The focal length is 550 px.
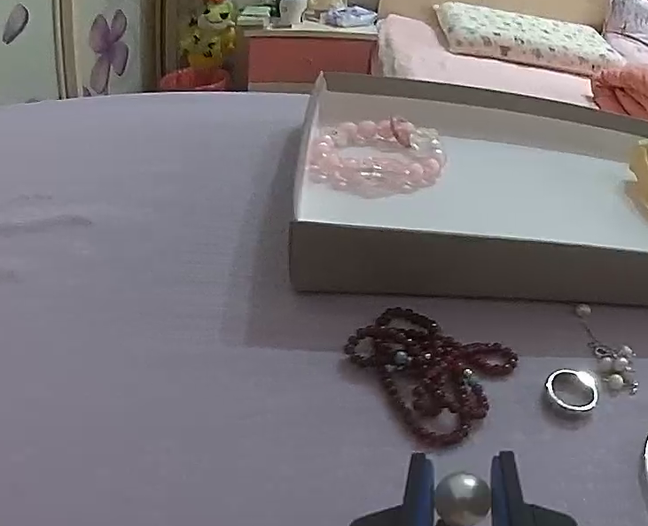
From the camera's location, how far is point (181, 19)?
196.6 centimetres

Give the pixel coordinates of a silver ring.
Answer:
[572,391]

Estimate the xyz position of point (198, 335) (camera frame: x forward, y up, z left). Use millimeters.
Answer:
(212, -27, 51)

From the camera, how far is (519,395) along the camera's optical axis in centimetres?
19.0

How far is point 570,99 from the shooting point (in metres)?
1.438

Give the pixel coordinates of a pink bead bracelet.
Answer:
(375, 164)

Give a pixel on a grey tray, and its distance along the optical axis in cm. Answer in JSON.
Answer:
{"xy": [536, 269], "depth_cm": 21.9}

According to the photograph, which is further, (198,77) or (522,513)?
(198,77)

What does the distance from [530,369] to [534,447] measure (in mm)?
39

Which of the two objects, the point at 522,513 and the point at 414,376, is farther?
the point at 414,376

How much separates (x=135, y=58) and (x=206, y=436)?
1.992 m

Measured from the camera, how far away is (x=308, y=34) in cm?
179.7

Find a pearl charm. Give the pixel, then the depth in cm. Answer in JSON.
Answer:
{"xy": [608, 363], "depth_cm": 19.8}

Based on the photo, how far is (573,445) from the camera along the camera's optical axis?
17.0 centimetres

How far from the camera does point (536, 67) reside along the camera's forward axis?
5.471 feet

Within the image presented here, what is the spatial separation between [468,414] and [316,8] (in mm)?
2019

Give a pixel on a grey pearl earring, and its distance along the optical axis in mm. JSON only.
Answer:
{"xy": [462, 499], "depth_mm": 107}

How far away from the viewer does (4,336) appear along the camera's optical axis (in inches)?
8.24

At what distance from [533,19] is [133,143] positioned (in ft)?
6.444

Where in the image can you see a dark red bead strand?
(428, 375)

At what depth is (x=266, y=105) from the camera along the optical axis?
0.409 meters

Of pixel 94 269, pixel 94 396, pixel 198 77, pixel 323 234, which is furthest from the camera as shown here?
pixel 198 77

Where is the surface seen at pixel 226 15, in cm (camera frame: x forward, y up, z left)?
(188.5, 92.4, 40.9)
